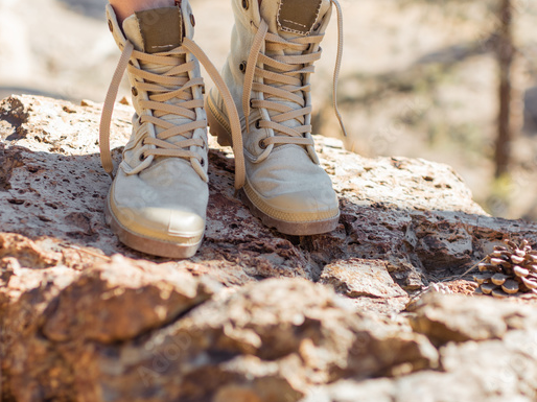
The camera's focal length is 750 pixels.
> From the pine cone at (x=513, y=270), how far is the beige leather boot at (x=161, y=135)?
39.3 cm
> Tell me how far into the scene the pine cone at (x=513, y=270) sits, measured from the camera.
77.8 cm
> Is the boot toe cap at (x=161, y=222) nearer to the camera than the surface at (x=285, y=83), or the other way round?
the boot toe cap at (x=161, y=222)
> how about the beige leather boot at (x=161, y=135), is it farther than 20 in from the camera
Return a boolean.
true
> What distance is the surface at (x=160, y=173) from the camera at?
77.1 cm
